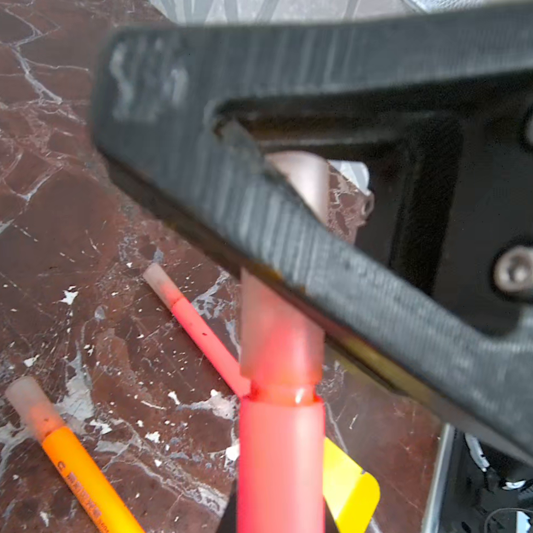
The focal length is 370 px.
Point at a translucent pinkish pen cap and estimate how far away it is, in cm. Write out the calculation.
Position in the image: (24, 393)
Opposite edges: (15, 381), (51, 432)
Apparent span = sqrt((51 - 15)**2 + (432 - 381)**2) = 62 px
True span ~ 3.7 cm
Distance = focal length * true span / apparent span = 370 * 3.7 / 62 = 22.1 cm
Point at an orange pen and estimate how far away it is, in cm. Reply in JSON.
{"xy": [102, 503], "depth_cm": 19.8}
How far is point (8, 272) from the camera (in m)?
0.25
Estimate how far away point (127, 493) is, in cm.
21.7
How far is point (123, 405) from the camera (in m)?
0.24
